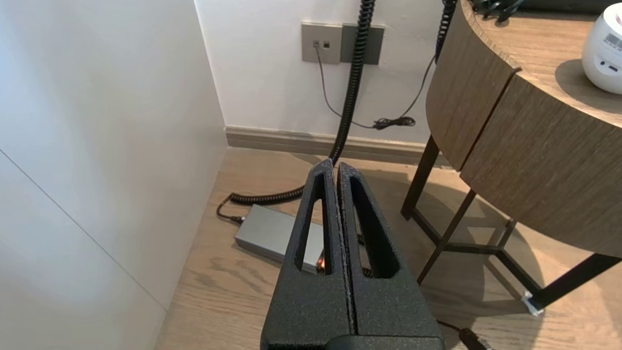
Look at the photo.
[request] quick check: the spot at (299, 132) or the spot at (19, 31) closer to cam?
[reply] the spot at (19, 31)
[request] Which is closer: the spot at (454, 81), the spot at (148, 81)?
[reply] the spot at (454, 81)
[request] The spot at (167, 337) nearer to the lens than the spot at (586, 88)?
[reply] nope
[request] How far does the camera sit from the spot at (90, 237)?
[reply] 22.1 in
